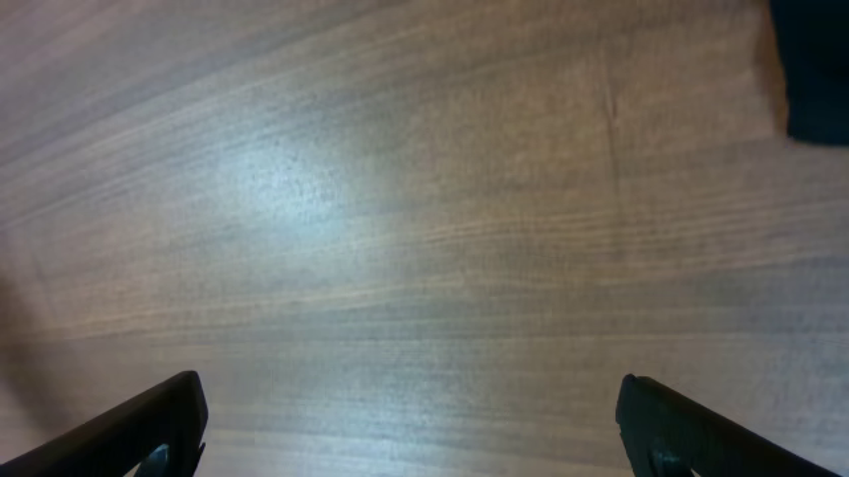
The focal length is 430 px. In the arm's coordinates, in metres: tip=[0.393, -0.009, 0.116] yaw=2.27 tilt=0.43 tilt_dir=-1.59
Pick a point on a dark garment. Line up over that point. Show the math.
Dark garment: pixel (812, 20)
Going straight down, the gripper lands at: (506, 272)
Error right in the image ≈ 0.109 m
Error up in the image ≈ 0.105 m
Image right, in the arm's axes = (cos(yaw), sin(yaw)) = (cos(2.27), sin(2.27)) = (-0.644, 0.765)
Image up, in the arm's axes = (-sin(yaw), cos(yaw)) = (-0.765, -0.644)
Move = error right * image right + error up * image up = 0.109 * (-0.644, 0.765) + 0.105 * (-0.765, -0.644) = (-0.151, 0.016) m
Goal = tip + move = (0.393, -0.009) + (-0.151, 0.016) = (0.242, 0.007) m
Distance to move = sqrt((-0.151)^2 + 0.016^2) = 0.152 m
Lined up already (within 0.02 m)? 0.152 >= 0.02, so no
